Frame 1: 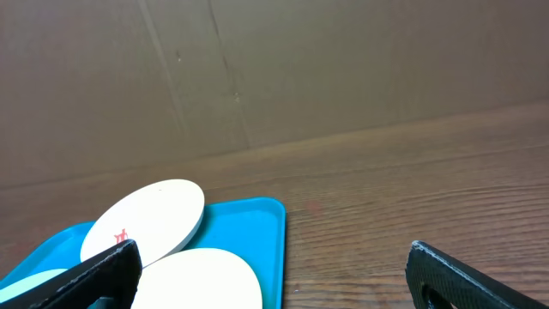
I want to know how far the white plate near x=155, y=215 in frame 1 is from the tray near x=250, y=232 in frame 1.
0.185 meters.
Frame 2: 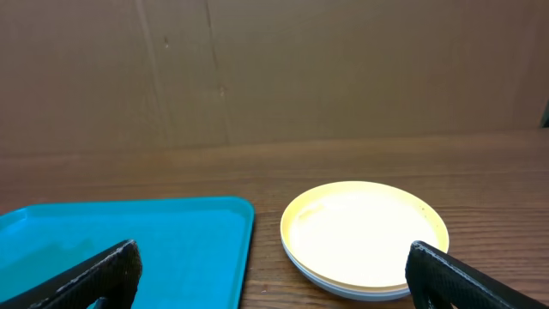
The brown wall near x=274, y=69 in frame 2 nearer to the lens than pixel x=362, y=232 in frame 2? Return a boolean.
False
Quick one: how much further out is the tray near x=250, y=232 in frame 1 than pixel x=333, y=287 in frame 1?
0.104 meters.
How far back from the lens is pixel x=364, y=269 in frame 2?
0.298 meters.
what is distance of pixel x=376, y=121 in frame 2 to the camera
0.597 meters.
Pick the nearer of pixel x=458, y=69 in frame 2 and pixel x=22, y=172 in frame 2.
Pixel x=458, y=69 in frame 2.
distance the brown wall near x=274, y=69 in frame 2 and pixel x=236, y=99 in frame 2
0.106 meters.
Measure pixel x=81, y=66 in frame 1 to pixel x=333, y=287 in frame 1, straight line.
0.690 meters.
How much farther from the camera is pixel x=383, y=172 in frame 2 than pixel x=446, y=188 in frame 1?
0.103 meters.
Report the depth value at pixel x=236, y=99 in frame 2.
0.609 meters.
